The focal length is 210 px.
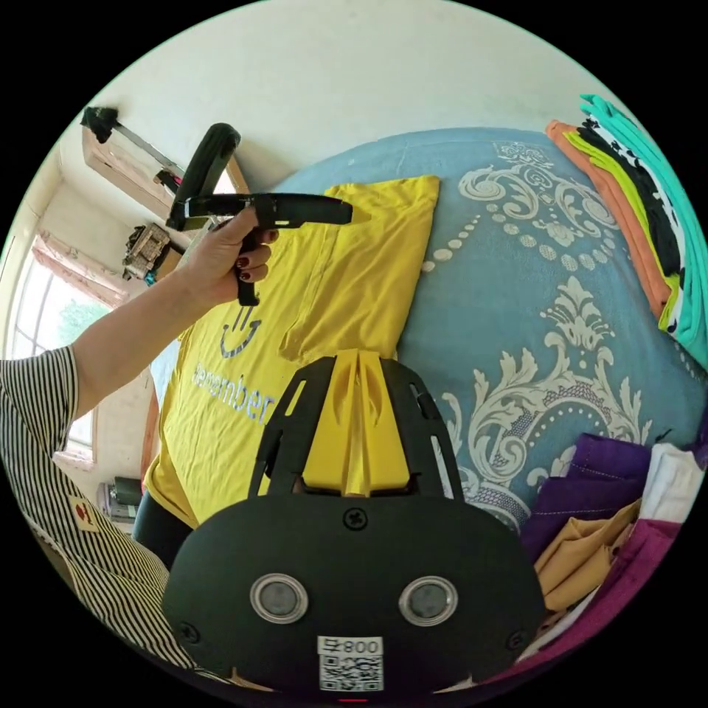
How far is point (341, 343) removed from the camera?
21.6 cm

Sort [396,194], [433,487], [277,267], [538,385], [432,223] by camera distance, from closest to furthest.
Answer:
[433,487]
[538,385]
[432,223]
[396,194]
[277,267]

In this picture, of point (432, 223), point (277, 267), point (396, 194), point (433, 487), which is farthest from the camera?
point (277, 267)

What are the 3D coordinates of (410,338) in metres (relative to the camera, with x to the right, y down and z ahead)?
(0.050, -0.020, 0.189)

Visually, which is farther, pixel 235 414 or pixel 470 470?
pixel 235 414

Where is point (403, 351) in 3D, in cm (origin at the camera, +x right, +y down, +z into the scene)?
(4.3, -0.9, 18.8)

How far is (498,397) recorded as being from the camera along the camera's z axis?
0.445 feet

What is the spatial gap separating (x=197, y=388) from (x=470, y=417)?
0.505 meters

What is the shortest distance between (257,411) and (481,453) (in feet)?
0.844

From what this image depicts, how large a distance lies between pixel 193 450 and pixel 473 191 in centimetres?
65.6

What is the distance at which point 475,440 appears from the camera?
5.32 inches

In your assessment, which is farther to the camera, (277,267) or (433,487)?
(277,267)

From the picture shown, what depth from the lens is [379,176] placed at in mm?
313

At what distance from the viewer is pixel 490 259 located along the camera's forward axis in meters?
0.171

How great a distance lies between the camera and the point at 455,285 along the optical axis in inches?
7.15

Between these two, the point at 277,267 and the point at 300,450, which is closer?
the point at 300,450

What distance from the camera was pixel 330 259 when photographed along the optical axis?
0.280 m

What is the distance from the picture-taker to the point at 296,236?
36.5 cm

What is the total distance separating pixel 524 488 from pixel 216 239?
1.079ft

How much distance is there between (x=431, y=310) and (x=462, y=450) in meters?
0.126

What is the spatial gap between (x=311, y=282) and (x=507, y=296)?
0.246 metres

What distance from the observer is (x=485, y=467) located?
125 mm

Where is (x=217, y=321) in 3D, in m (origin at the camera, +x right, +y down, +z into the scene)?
(-0.333, -0.095, 0.427)
